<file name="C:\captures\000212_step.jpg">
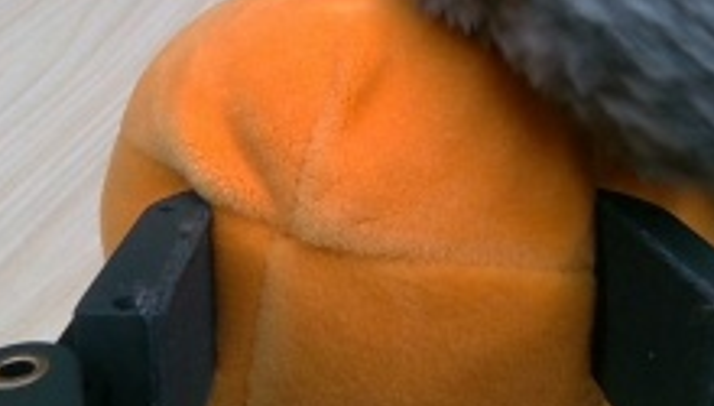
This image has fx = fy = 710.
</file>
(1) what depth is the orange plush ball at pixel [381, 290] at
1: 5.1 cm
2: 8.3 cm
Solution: 2: 8.3 cm
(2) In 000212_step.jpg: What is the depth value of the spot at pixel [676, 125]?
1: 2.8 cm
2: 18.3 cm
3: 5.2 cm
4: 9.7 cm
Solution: 4: 9.7 cm
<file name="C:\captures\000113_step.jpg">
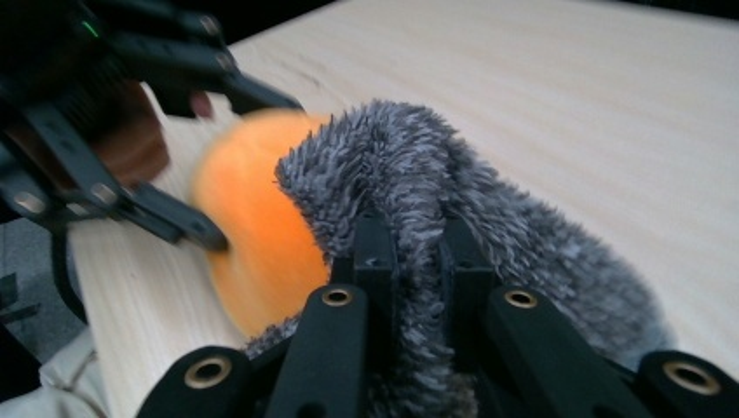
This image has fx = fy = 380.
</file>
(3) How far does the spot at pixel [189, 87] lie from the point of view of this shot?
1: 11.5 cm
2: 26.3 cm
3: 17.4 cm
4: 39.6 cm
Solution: 3: 17.4 cm
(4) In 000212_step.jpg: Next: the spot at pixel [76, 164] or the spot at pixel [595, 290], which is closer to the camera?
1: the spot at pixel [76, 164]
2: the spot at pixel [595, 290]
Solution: 2: the spot at pixel [595, 290]
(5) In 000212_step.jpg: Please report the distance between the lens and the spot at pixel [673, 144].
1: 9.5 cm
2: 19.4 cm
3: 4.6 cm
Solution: 1: 9.5 cm
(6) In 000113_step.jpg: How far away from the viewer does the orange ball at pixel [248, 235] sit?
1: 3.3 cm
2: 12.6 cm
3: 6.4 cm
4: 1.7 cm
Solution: 2: 12.6 cm
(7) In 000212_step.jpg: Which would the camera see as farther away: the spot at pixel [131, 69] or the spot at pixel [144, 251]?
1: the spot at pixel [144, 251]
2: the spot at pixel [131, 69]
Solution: 2: the spot at pixel [131, 69]
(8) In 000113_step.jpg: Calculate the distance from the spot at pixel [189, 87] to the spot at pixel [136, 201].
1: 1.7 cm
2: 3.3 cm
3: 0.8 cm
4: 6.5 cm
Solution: 4: 6.5 cm
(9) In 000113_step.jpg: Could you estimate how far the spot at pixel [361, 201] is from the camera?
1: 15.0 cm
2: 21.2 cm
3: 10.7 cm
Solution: 3: 10.7 cm
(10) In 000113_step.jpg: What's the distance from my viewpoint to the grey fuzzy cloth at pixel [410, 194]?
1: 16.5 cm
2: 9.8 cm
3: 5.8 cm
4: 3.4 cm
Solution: 2: 9.8 cm
